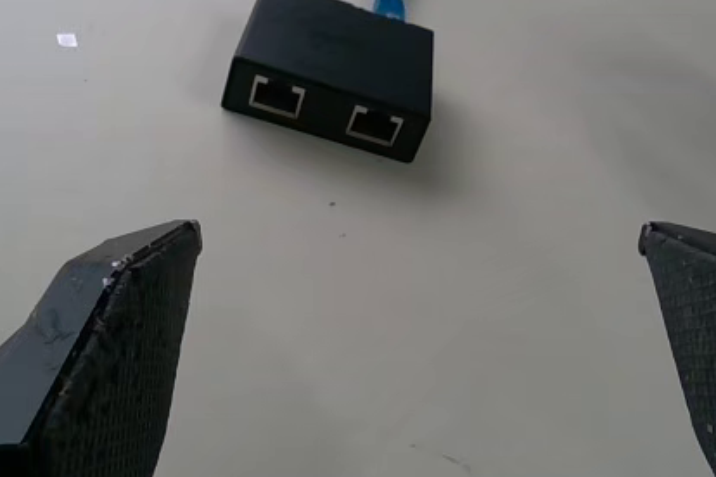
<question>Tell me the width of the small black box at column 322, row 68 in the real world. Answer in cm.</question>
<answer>5.5cm</answer>
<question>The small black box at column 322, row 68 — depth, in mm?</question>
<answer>187mm</answer>
